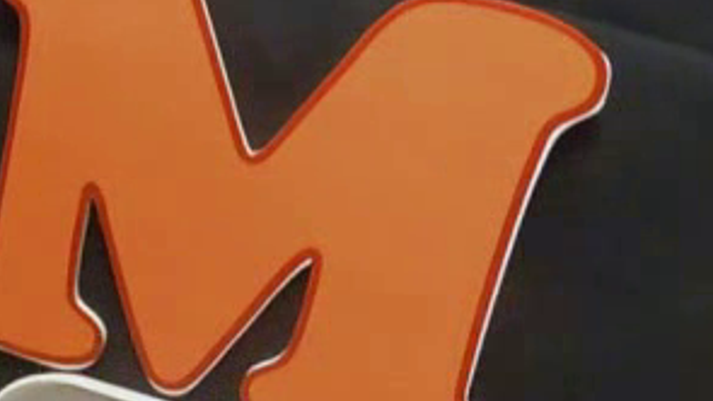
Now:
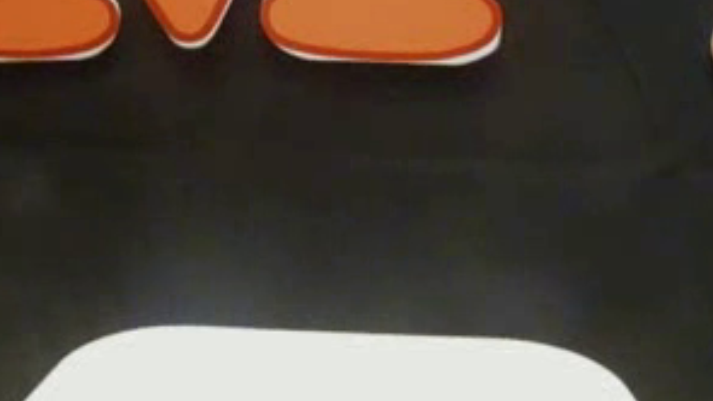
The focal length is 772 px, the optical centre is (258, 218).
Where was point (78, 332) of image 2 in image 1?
out of view
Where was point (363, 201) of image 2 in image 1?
out of view
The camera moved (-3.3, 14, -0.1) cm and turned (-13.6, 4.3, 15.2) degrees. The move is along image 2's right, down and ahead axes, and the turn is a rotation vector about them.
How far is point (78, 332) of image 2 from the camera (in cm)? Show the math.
Same point in image 1: out of view, so can't triangulate
Depth ~ 58.8 cm
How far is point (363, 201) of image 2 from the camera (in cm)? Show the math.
Same point in image 1: out of view, so can't triangulate
Depth ~ 50.8 cm
